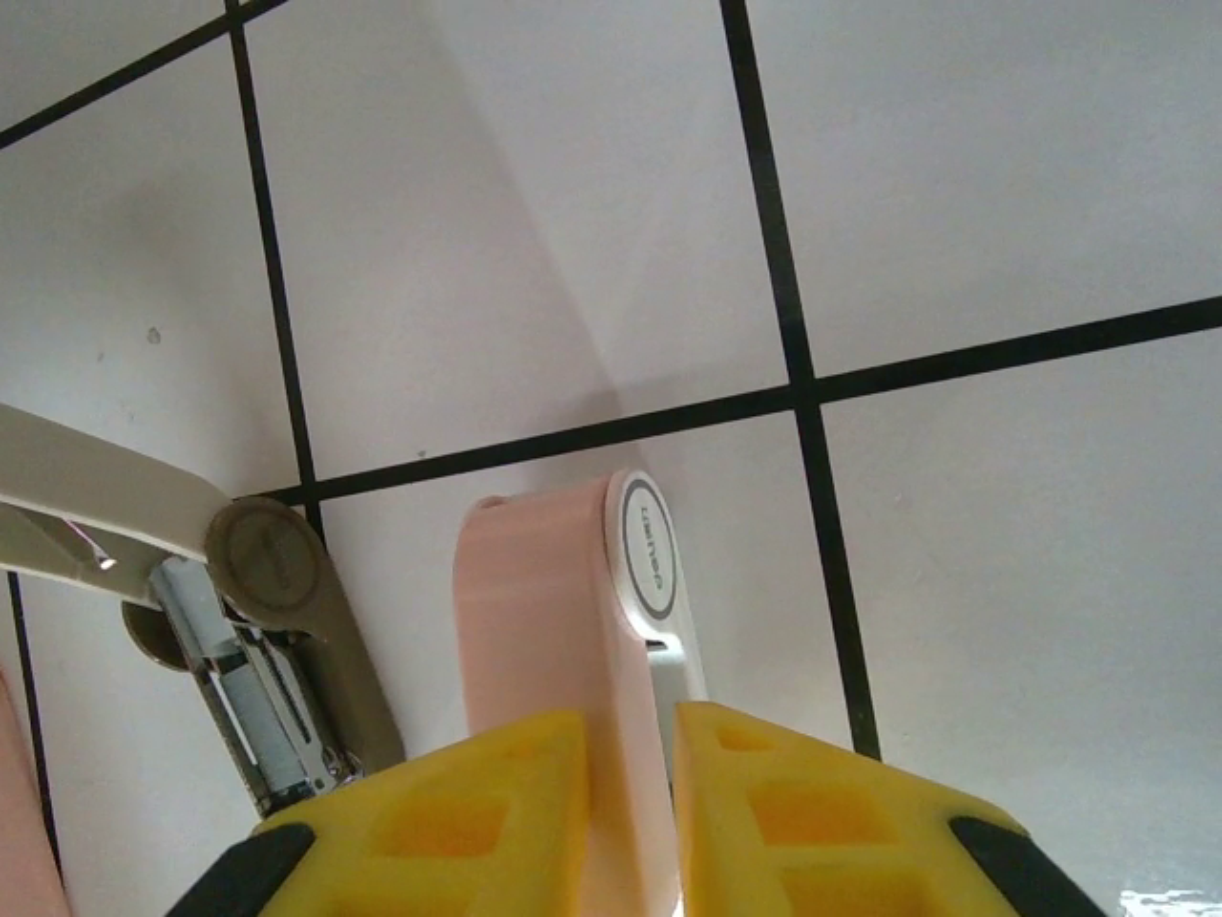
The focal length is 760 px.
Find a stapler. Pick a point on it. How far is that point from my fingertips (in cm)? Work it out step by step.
Where the fingertips would meet: pixel (627, 745), depth ≈ 9.3 cm
Stapler: pixel (226, 587), depth ≈ 12.9 cm
Forward = object depth - fingertip depth = 12.9 - 9.3 = 3.6 cm
Right of the fingertips ≈ -6.8 cm
Down from the fingertips ≈ -1.4 cm
Distance = sqrt(forward^2 + right^2 + down^2) = sqrt(3.6^2 + (-6.8)^2 + (-1.4)^2) = 7.8 cm
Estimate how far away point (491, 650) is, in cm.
10.0
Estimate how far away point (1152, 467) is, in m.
0.10
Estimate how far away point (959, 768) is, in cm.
11.1
